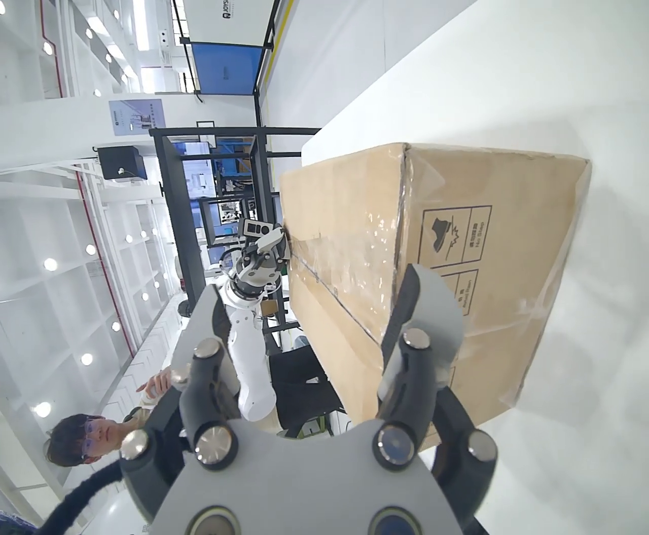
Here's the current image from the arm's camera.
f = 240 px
The camera's distance to pixel [508, 368] is greater than its distance to pixel [547, 213] by 5.3 centimetres.
The picture puts pixel [224, 94] at a depth of 361.1 centimetres.
From the viewpoint of this photo, pixel [65, 81] is 289.9 centimetres away.
Ranking pixel [343, 181] and pixel [535, 468] by depth, the farther comes out as pixel [535, 468].
